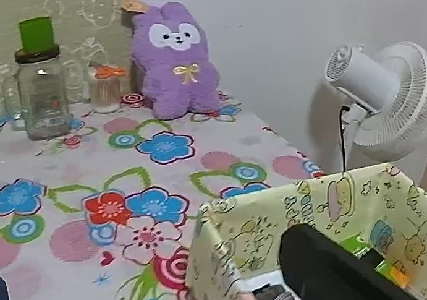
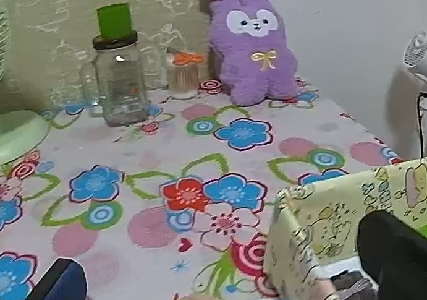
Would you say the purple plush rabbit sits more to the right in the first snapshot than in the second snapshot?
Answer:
no
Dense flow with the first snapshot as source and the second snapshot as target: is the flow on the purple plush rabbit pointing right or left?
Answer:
right
